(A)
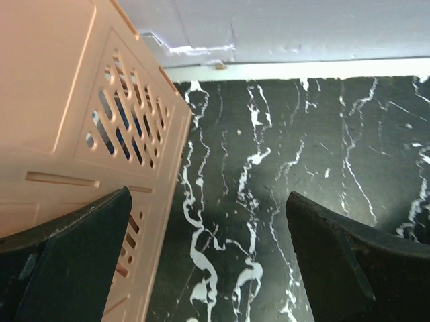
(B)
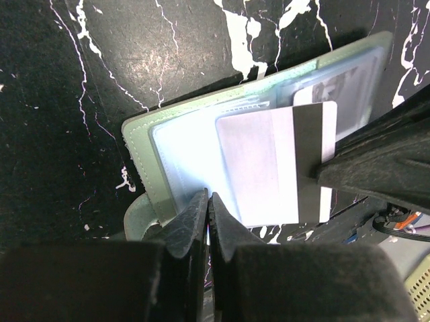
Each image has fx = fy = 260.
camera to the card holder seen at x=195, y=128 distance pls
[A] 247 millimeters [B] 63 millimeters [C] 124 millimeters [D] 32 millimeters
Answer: [C]
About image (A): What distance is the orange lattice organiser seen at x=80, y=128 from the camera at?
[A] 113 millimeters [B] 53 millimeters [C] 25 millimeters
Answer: [A]
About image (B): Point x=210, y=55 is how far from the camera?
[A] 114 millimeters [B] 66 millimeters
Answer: [A]
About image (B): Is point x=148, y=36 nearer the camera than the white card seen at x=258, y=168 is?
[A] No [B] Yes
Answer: [B]
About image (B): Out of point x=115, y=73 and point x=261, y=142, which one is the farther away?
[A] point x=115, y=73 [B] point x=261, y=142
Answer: [B]
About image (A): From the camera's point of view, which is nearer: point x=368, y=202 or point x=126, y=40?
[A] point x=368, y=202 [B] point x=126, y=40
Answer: [B]
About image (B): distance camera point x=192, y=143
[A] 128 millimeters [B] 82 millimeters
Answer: [A]
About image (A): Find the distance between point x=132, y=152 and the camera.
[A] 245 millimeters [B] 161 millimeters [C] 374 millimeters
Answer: [B]
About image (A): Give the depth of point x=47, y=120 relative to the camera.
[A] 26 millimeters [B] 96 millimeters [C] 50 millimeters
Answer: [B]
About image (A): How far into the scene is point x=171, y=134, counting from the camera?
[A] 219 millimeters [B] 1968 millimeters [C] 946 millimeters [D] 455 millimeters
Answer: [A]
